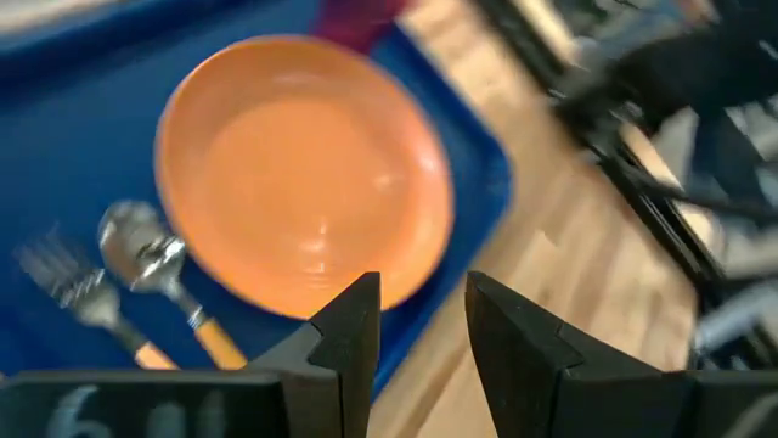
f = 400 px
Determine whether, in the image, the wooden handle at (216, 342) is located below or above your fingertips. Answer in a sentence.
The wooden handle at (216, 342) appears below the fingertips in the image.
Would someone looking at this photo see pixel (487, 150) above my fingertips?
Yes.
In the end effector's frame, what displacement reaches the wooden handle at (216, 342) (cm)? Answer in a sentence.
The wooden handle at (216, 342) is 13.3 cm left, 11.7 cm down and 13.3 cm forward.
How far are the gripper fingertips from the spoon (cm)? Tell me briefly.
Close to 24.6 cm.
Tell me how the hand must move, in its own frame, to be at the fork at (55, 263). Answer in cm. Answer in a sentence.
Measured from the fingertips in the tool frame, the fork at (55, 263) lies 22.4 cm left, 5.3 cm down and 12.6 cm forward.
